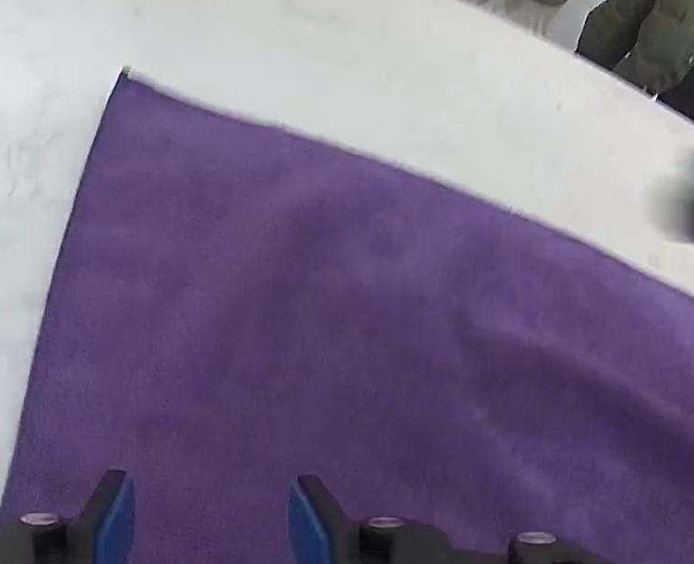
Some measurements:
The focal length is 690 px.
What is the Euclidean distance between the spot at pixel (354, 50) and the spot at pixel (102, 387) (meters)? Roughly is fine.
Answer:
Roughly 0.28 m in a straight line.
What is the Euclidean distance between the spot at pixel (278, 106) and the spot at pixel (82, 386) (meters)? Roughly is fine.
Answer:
Roughly 0.19 m in a straight line.
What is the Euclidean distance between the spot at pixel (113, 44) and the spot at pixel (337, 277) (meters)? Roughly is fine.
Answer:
Roughly 0.17 m in a straight line.
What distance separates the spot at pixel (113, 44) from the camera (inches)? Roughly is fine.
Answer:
I'd say 12 in.
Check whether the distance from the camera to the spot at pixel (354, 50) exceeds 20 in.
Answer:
no
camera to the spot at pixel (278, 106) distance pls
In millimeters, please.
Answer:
Maybe 334 mm.
